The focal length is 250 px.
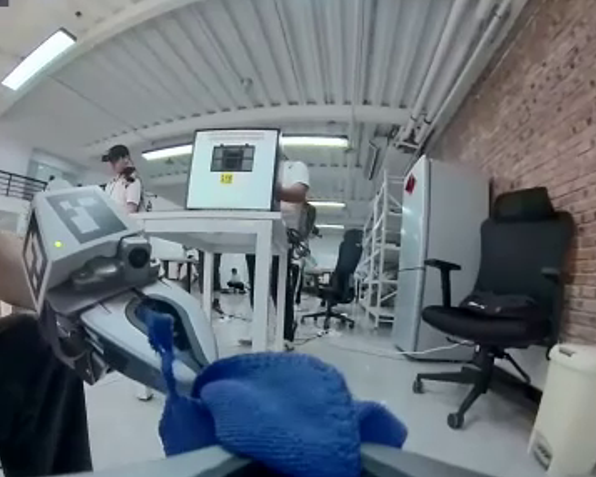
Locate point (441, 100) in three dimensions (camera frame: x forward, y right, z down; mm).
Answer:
(2403, 1431, -1509)

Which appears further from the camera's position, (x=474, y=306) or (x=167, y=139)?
(x=167, y=139)

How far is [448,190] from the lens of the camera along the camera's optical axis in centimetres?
173.2

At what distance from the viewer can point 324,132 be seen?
3.854 m

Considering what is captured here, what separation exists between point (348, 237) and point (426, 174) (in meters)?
1.241

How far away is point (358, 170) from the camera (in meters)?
4.810

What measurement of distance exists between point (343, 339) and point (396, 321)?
0.525 metres

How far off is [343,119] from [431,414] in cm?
348.0

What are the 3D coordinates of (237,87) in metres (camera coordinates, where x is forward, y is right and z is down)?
(3.165, -0.753, -1.955)

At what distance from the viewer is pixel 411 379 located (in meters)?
1.213

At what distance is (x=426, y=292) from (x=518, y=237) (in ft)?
2.336

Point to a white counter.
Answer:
(249, 234)

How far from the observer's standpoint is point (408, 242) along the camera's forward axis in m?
1.985

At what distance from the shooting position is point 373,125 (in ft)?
12.001

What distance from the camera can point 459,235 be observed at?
1661mm

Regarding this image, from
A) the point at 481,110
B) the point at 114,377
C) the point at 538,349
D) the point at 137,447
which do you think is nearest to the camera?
the point at 137,447

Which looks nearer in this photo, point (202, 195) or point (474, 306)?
point (474, 306)

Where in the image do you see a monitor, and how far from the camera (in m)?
(236, 169), 1.202 m

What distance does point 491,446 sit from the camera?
0.537 m
